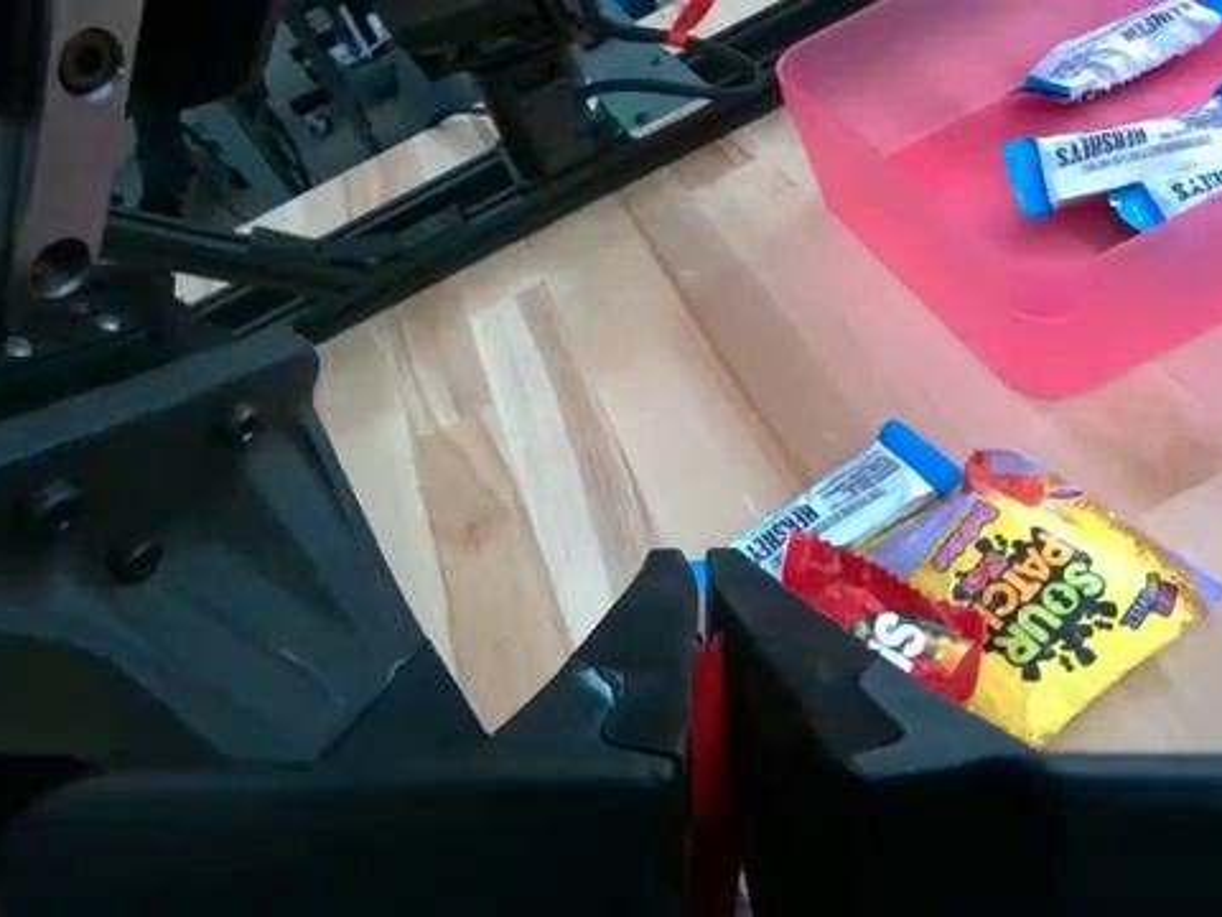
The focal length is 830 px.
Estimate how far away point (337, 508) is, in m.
0.109
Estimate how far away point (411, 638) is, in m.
0.107
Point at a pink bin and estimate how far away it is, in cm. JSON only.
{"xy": [1065, 294], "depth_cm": 23.8}
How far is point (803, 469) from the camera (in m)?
0.298
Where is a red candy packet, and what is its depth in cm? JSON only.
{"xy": [925, 632], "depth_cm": 22.8}
